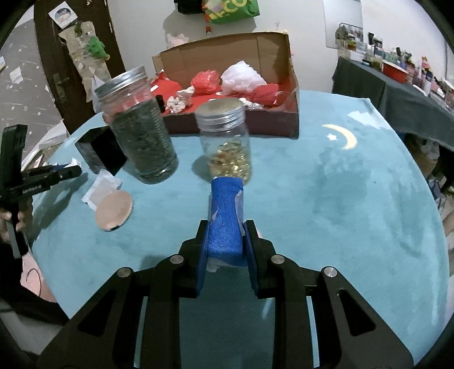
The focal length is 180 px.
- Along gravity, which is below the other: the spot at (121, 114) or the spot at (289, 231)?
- The spot at (289, 231)
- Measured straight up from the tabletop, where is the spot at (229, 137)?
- Approx. 0.055 m
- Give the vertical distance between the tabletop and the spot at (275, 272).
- Approx. 0.045 m
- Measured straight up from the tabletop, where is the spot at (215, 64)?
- Approx. 0.067 m
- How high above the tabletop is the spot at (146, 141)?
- Approx. 0.054 m
